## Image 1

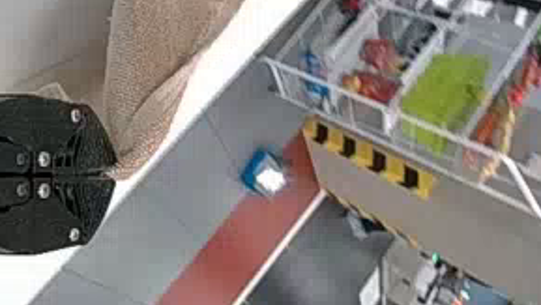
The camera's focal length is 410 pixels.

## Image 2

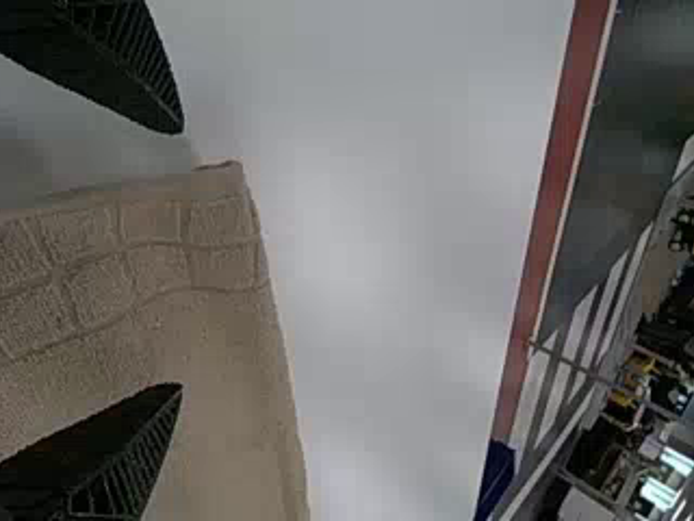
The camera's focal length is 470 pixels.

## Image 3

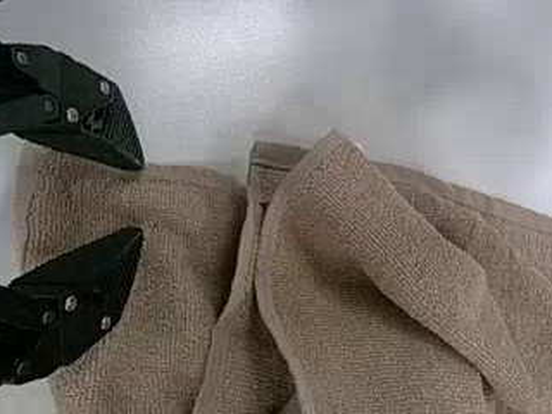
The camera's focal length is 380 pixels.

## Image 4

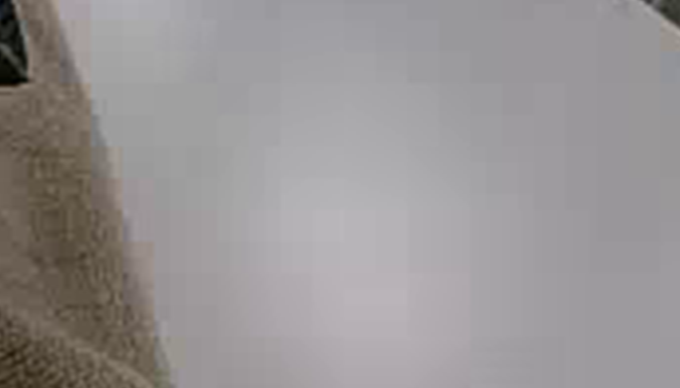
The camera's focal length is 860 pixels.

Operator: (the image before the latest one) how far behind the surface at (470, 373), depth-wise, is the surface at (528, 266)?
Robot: About 0.2 feet
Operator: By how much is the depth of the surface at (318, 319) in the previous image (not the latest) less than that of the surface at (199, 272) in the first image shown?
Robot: 6.8 feet
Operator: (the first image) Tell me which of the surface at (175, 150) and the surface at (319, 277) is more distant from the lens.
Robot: The surface at (319, 277)
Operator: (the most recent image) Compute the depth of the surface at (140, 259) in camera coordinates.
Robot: About 0.9 feet
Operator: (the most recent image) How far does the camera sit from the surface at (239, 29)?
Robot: About 1.3 feet
